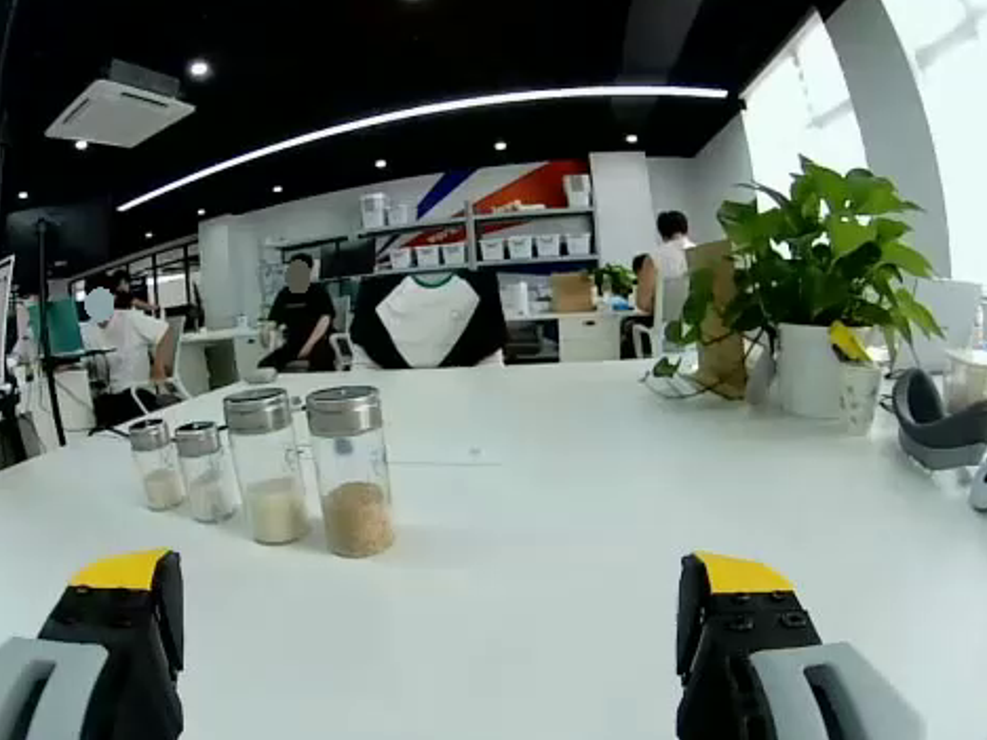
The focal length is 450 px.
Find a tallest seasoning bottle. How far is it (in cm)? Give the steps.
Location: (349, 471)
Edge pixels: (317, 476), (386, 466)
Size in pixels = sqrt((386 - 317)^2 + (476 - 466)^2) = 70 px
Physical size ≈ 5.0 cm
Depth = focal length * physical size / size in pixels = 450 * 5.0 / 70 = 32.1 cm
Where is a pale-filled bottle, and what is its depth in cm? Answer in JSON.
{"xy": [268, 464], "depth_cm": 31.8}
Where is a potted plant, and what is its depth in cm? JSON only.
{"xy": [808, 287], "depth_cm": 42.0}
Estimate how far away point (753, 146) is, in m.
2.875
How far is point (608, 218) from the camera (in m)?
4.624
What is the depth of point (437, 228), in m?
5.396
